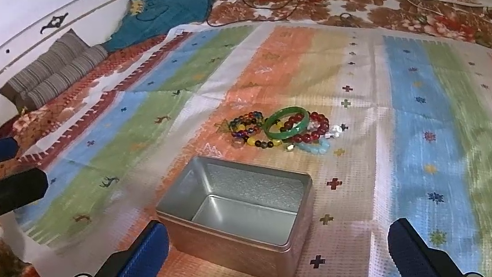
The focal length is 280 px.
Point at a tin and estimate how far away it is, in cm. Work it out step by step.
Location: (239, 210)
Edge pixels: (219, 265), (248, 164)
Apparent span = √((248 − 219)² + (265 − 164)²) = 105 px
True span ≈ 11.2 cm
Distance = focal length × true span ÷ apparent span = 280 × 11.2 ÷ 105 = 29.9 cm
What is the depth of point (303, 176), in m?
0.28
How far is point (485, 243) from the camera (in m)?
0.25
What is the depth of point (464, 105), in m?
0.45
